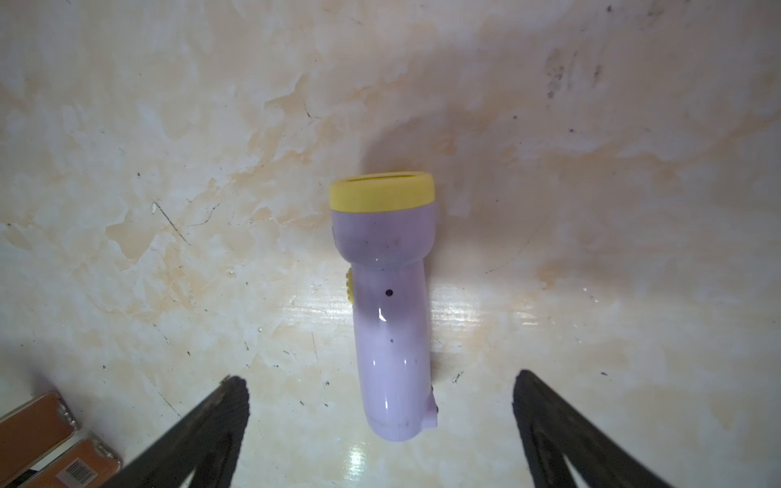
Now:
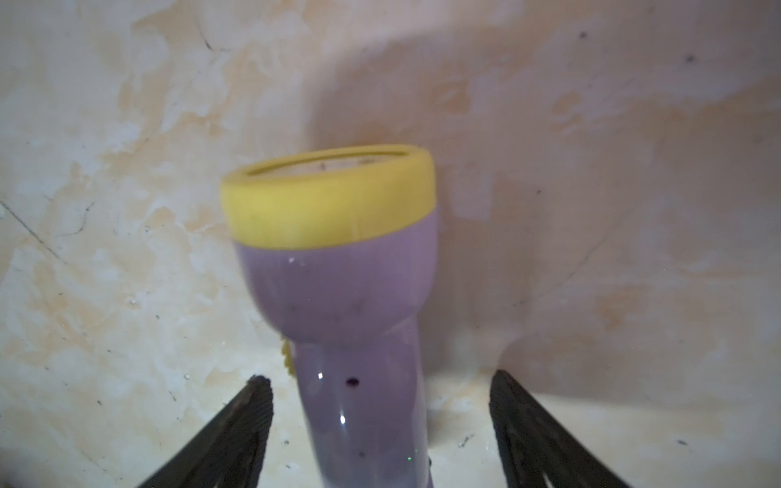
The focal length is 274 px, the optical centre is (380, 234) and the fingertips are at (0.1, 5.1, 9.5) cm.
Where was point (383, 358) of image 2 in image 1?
[406, 280]
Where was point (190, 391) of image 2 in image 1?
[260, 341]
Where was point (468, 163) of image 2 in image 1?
[455, 183]
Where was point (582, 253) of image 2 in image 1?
[525, 238]
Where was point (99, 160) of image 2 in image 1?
[228, 177]
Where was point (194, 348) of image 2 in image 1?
[269, 307]
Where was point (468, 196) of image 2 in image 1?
[455, 202]
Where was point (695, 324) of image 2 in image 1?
[598, 285]
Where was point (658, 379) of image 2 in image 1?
[582, 325]
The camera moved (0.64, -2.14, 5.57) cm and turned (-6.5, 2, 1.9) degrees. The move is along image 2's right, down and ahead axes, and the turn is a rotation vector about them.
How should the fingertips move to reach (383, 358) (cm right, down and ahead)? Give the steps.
In image 1: (406, 280)
Lens distortion: small
Without the rotation = (406, 280) rotated by (6.5, -2, -1.9) degrees = (397, 248)
Disparity in y = 248 - 358 = -110 px
Pixels from centre = 248 - 234 = 14 px
Depth = (focal length * move down - pixels from centre * move ahead) / disparity = (274 * (-2.14) - 14 * 5.57) / (-110) = (-586.36 - 77.98) / (-110) = -664.34 / (-110) = 6.0 cm
Right of the camera = (x - centre x) * depth / focal length = (383 - 380) * 6.0 / 274 = 0.1 cm
Down from the camera = (y - centre y) * depth / focal length = (358 - 234) * 6.0 / 274 = 2.7 cm
From the fingertips = (right, down, depth) - fingertips = (0.1, 2.7, 6.0) - (0.1, 5.1, 9.5) = (0.0, -2.4, -3.5) cm
Between the fingers? no
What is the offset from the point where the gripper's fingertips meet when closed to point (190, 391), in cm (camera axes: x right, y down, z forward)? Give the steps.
In image 1: (260, 341)
Lens distortion: small
Without the rotation = (260, 341) rotated by (6.5, -2, -1.9) degrees = (256, 312)
Disparity in y = 312 - 391 = -79 px
Pixels from centre = 312 - 234 = 78 px
Depth = (focal length * move down - pixels from centre * move ahead) / disparity = (274 * (-2.14) - 78 * 5.57) / (-79) = (-586.36 - 434.46) / (-79) = -1020.82 / (-79) = 12.9 cm
Right of the camera ~ -9.0 cm
Down from the camera ~ 6.9 cm
From the fingertips = (right, down, depth) - fingertips = (-9.0, 6.9, 12.9) - (0.1, 5.1, 9.5) = (-9.1, 1.8, 3.4) cm
Between the fingers? no
